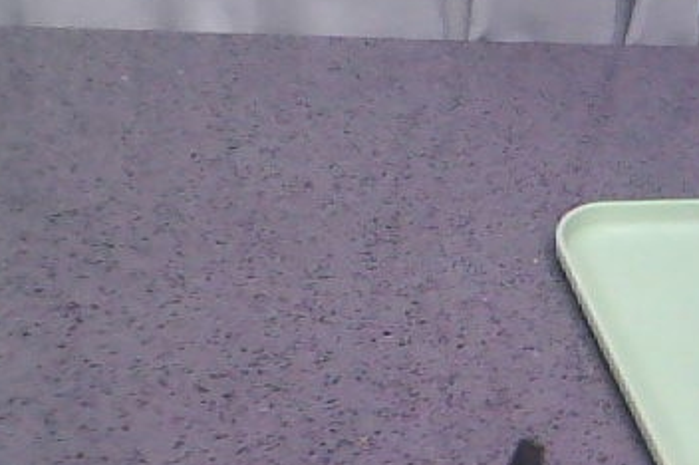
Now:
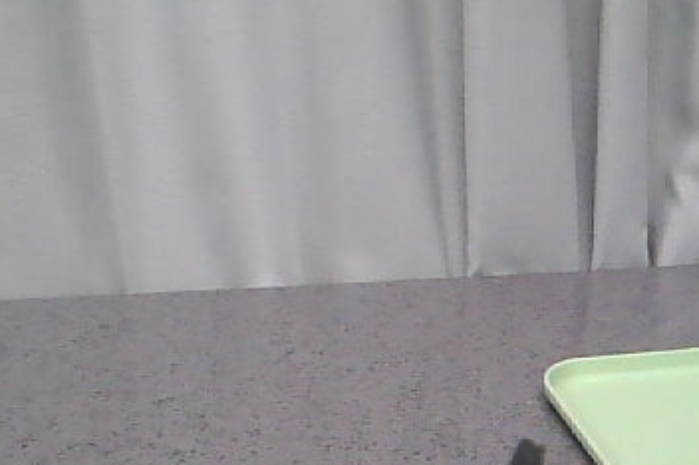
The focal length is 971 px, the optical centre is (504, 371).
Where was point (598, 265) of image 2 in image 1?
[636, 38]
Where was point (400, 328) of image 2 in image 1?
[378, 120]
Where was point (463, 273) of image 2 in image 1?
[464, 35]
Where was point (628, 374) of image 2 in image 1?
[661, 224]
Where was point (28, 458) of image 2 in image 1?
out of view
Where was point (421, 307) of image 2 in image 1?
[408, 85]
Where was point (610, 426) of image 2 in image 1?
[633, 308]
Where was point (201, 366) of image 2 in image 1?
[116, 160]
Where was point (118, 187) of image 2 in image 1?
out of view
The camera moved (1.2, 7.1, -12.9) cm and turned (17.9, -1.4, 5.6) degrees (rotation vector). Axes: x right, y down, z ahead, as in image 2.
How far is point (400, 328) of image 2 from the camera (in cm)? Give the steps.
Match in image 1: (378, 120)
Lens distortion: small
Without the rotation = (378, 120) rotated by (-17.9, 1.4, -5.6) degrees = (397, 440)
Parallax in y = 440 − 328 = 112 px
Pixels from centre = 440 − 371 = 69 px
Depth = (focal length × move down − pixels from centre × move ahead) / parallax = (971 × 7.1 − 69 × (-12.9)) / 112 = (6894.1 − (-890.1)) / 112 = 7784.2 / 112 = 69.5 cm
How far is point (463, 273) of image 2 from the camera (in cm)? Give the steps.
Match in image 1: (464, 35)
Lens distortion: small
Without the rotation = (464, 35) rotated by (-17.9, 1.4, -5.6) degrees = (473, 355)
Parallax in y = 355 − 273 = 82 px
Pixels from centre = 355 − 371 = -16 px
Depth = (focal length × move down − pixels from centre × move ahead) / parallax = (971 × 7.1 − (-16) × (-12.9)) / 82 = (6894.1 − 206.4) / 82 = 6687.7 / 82 = 81.6 cm
